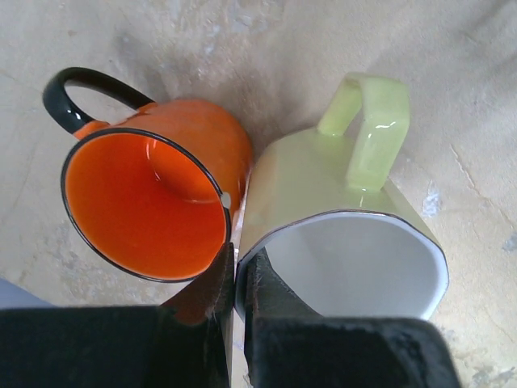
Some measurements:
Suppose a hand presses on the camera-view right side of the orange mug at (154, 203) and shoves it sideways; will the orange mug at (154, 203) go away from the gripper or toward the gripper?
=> away from the gripper
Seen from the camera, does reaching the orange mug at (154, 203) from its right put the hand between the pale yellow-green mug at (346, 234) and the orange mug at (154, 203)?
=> yes
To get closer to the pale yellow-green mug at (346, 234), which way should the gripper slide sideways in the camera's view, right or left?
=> right
